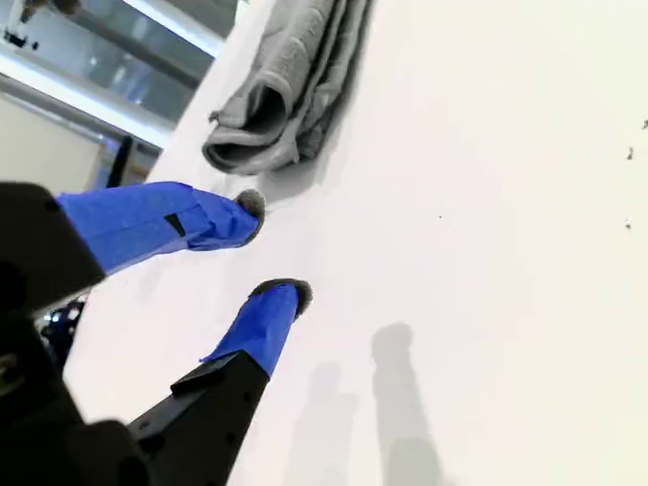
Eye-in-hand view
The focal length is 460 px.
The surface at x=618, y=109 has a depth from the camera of 13.8 cm.
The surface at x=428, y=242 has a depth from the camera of 18.0 cm.
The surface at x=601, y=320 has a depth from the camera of 11.8 cm.
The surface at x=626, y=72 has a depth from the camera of 14.0 cm.
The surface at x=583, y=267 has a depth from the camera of 12.7 cm.
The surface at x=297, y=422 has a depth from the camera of 19.9 cm.
